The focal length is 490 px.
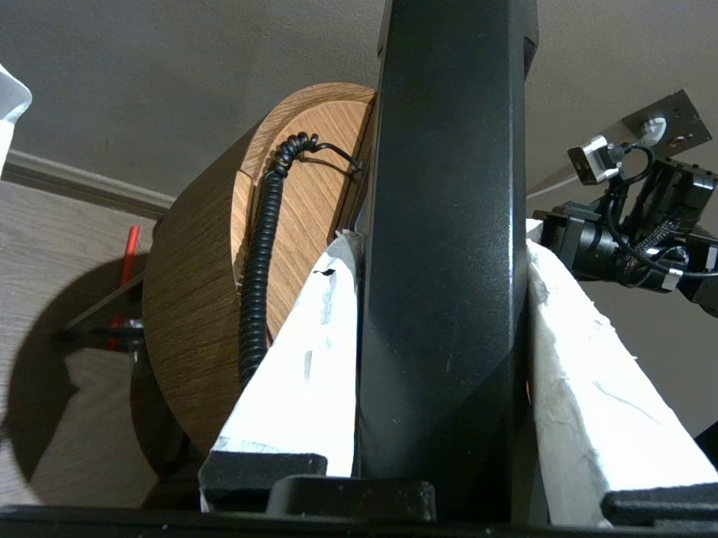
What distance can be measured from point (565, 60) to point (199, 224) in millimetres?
498

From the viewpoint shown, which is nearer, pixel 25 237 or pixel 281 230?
pixel 281 230

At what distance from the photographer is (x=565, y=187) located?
3.005ft

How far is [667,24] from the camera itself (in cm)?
54.6

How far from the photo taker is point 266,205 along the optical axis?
35.9 centimetres

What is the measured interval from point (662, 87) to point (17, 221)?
3.124 ft

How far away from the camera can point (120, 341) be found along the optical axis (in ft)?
2.702

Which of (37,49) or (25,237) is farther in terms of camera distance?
(25,237)

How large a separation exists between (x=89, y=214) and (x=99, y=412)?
321 millimetres

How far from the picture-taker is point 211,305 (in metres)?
0.347

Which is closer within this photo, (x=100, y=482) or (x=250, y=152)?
(x=250, y=152)

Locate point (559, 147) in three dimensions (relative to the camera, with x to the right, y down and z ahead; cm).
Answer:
(33.1, -19.9, 77.8)

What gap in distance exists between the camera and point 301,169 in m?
0.408

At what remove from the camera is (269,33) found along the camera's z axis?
1.763 ft

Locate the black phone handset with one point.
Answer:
(446, 224)

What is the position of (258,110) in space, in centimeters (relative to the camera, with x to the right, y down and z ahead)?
(-12.9, -20.7, 65.3)

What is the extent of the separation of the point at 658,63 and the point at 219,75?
1.801 ft

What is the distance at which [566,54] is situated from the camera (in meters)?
0.592
